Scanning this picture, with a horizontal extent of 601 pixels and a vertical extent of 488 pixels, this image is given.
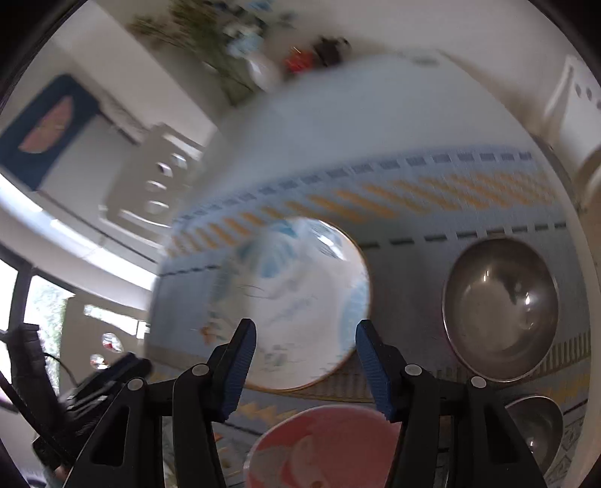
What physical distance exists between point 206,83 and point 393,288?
0.806 metres

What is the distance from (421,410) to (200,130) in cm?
87.2

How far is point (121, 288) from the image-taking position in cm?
114.5

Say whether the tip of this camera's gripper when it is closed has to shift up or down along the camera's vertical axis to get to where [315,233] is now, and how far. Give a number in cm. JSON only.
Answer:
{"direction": "up", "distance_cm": 7.4}

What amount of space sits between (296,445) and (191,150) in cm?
76.1

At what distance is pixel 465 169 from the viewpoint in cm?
24.0

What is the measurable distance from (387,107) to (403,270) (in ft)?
1.090

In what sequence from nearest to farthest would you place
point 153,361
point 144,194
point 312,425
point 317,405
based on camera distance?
point 312,425
point 317,405
point 153,361
point 144,194

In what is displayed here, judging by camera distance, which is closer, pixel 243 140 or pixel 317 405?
pixel 317 405

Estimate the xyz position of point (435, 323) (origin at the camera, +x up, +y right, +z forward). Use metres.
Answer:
(-0.058, 0.131, 0.198)

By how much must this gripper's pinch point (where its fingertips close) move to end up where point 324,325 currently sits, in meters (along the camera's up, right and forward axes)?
(-0.029, 0.022, 0.115)

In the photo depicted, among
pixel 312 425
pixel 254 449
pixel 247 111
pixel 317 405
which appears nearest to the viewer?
pixel 254 449

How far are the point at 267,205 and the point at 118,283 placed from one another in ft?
4.562

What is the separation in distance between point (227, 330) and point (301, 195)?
217 millimetres

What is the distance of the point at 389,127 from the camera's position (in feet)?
1.058

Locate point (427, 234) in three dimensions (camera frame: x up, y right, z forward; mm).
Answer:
(35, 141, 235)

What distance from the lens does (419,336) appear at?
0.200 meters

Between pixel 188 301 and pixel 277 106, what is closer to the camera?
pixel 188 301

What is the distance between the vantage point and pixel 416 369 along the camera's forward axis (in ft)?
0.244

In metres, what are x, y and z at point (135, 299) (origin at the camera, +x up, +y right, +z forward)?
(-0.215, -1.057, 1.167)

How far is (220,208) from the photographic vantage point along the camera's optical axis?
0.404 m

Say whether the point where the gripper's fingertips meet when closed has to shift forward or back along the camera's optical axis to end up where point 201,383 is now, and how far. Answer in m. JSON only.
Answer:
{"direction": "back", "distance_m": 0.061}

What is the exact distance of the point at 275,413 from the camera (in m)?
0.224

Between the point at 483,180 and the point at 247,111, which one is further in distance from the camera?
the point at 247,111

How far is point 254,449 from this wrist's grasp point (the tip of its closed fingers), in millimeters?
124

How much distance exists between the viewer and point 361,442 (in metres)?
0.174

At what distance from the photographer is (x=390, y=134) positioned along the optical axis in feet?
1.031
